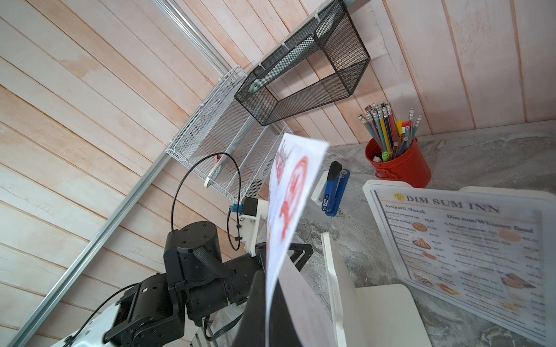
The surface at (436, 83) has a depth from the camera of 16.8 in.
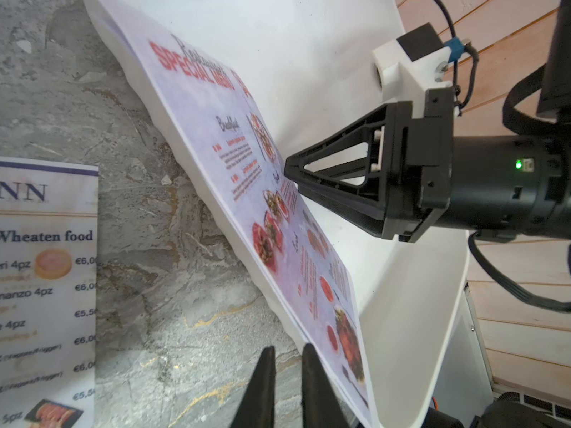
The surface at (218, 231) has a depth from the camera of 6.7 in.
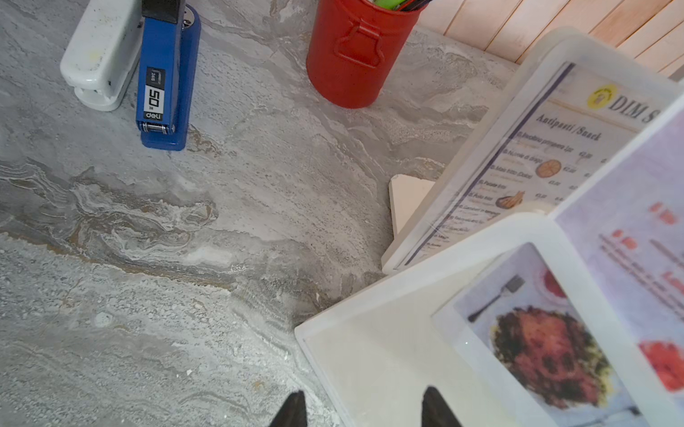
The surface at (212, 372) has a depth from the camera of 9.2 in.
